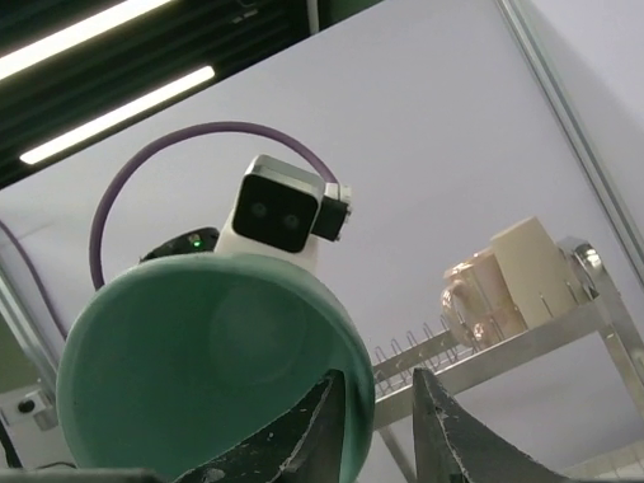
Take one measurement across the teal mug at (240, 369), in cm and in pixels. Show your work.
Real span ≈ 8.7 cm
Edges: (63, 355), (372, 380)
Apparent span = √((372 - 63)² + (380 - 355)²) = 310 px
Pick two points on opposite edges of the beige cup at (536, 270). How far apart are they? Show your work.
Real span ≈ 7.0 cm
Edges: (508, 286), (562, 256)
Apparent span = √((562 - 508)² + (286 - 256)²) = 62 px
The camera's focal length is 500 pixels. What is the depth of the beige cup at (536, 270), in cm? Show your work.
Distance = focal length × real span / apparent span = 500 × 7.0 / 62 = 56.5 cm
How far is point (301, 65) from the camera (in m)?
0.878
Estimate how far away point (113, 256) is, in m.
0.861
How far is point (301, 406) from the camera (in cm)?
10.9
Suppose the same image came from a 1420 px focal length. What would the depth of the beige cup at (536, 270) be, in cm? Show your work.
Distance = focal length × real span / apparent span = 1420 × 7.0 / 62 = 160.3 cm
